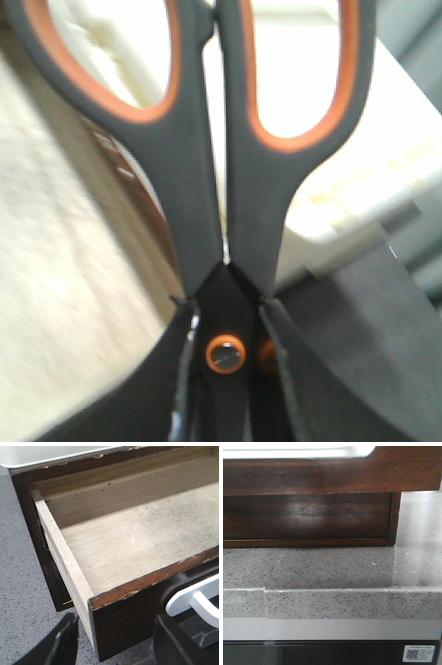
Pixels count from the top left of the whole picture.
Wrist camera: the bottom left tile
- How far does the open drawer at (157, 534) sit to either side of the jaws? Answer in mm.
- Right: 53 mm.
